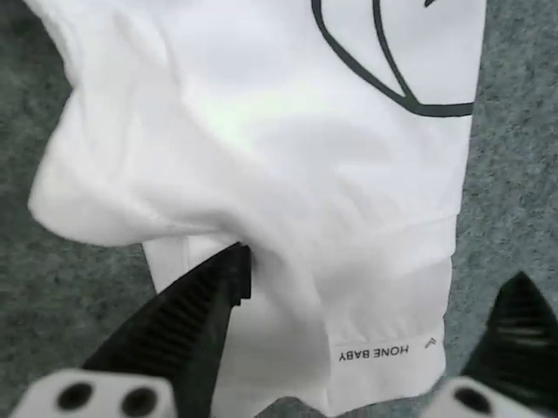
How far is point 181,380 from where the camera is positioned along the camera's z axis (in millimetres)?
81

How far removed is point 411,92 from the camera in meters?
0.139

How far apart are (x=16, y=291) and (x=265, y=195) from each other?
0.098 metres

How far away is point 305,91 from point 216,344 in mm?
80

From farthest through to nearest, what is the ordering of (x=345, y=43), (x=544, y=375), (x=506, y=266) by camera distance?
1. (x=506, y=266)
2. (x=345, y=43)
3. (x=544, y=375)

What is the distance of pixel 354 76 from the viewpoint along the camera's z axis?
0.130 m

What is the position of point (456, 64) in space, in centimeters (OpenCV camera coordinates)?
(6.5, -5.0, 14.1)

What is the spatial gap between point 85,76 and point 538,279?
21.9 cm

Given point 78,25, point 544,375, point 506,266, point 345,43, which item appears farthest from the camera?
point 506,266

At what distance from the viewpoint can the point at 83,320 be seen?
15.4cm

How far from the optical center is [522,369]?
0.076m

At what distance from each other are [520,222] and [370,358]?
96mm

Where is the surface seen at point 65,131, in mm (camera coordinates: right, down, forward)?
(-60, -21, 114)

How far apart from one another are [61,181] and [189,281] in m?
0.049

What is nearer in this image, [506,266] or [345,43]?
[345,43]

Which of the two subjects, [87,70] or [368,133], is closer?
[87,70]

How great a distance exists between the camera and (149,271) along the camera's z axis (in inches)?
5.97

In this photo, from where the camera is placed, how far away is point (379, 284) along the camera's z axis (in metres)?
0.148

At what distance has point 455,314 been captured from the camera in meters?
0.197

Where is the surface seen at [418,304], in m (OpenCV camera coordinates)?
(0.056, 0.039, 0.153)

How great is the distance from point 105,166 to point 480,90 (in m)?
0.138

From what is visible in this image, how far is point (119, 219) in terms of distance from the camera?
0.122 meters

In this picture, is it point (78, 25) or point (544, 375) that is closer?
point (544, 375)
